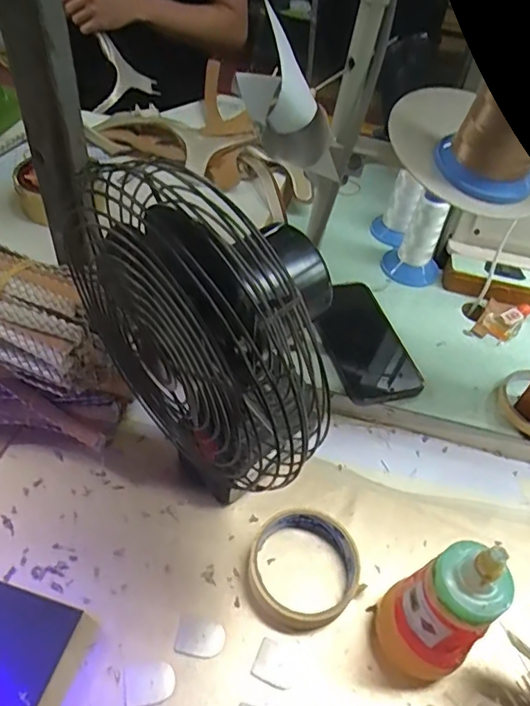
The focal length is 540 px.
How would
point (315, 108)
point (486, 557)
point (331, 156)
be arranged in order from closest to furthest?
point (486, 557), point (315, 108), point (331, 156)

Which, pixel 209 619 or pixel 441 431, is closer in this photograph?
pixel 209 619

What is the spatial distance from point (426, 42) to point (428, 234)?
0.391 metres

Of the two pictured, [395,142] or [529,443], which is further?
[529,443]

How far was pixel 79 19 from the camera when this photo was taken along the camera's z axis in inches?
37.90

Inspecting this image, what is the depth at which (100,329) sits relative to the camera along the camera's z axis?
1.388ft

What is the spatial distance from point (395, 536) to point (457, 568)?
14.0cm

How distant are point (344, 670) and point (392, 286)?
0.414 meters

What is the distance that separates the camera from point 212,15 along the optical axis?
1.015m

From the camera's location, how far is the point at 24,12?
32.1 centimetres

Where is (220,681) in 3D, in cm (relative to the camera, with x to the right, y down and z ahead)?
(-3.2, 23.3, 38.0)

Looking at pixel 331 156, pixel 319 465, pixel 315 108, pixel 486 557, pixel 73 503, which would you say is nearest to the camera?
pixel 486 557

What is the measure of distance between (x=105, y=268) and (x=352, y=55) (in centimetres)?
22.6

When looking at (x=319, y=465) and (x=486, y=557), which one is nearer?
(x=486, y=557)

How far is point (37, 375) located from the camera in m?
0.431

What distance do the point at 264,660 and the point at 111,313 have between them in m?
0.283

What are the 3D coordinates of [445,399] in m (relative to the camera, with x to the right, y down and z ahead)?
(0.181, 0.046, 0.537)

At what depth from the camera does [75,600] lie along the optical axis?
408 millimetres

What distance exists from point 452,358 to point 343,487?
0.626ft

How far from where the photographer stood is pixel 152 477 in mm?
479

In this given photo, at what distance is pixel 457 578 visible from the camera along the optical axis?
1.064 ft

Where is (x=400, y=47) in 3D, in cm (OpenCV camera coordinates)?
(20.5, -46.3, 81.2)

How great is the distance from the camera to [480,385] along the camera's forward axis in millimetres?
552
